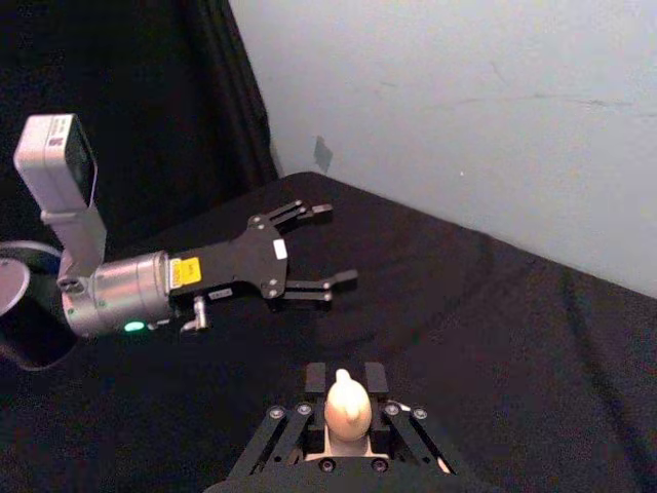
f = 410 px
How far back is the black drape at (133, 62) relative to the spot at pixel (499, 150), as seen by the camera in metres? 0.325
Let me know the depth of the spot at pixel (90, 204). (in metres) 0.235
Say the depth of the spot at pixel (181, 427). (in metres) 0.362
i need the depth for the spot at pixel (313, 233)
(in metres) 0.618
